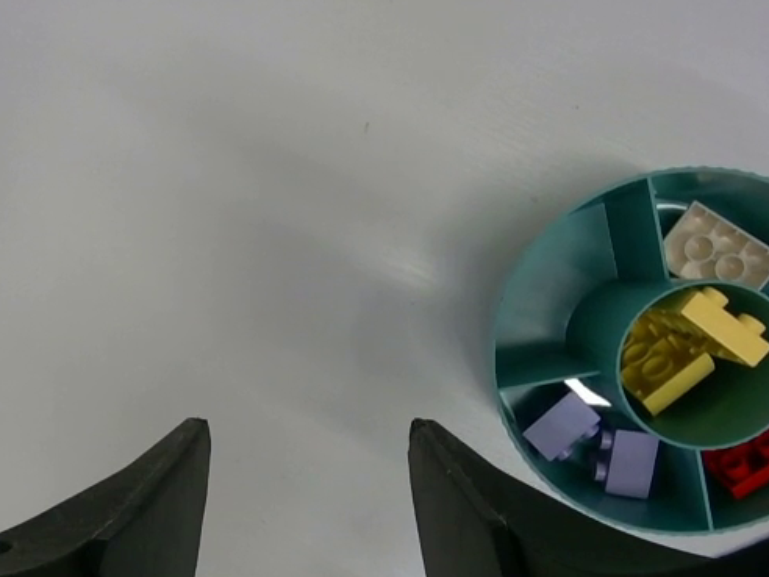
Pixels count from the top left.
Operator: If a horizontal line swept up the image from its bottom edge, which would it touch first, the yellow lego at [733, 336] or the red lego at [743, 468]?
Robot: the red lego
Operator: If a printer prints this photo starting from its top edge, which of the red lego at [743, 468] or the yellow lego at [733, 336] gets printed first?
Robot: the yellow lego
